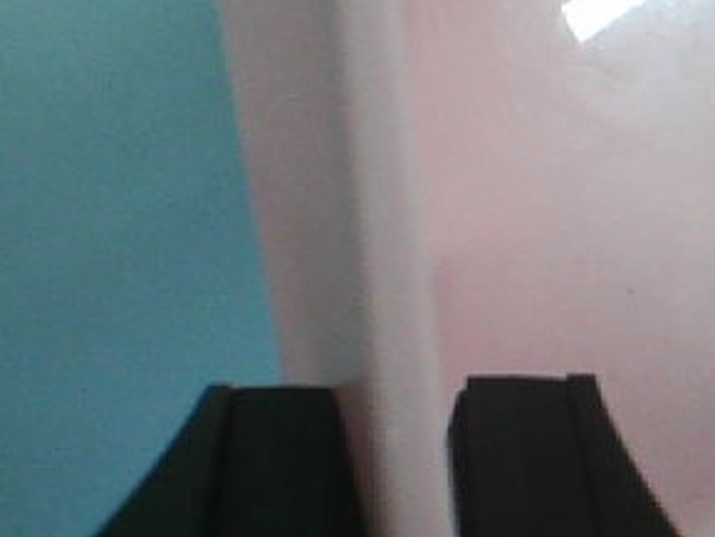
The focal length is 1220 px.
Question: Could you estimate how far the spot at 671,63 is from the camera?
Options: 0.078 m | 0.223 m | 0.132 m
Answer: 0.223 m

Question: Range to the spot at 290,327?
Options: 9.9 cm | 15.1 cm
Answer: 15.1 cm

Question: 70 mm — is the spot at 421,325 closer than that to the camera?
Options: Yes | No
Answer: No

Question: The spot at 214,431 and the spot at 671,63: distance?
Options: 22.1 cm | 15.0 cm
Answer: 15.0 cm

